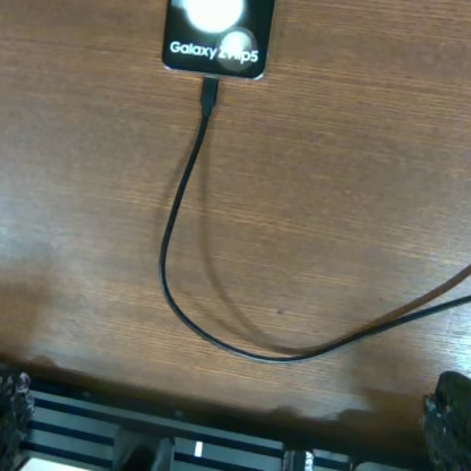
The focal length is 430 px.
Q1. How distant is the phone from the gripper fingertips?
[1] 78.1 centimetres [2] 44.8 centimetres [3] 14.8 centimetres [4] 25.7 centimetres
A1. 4

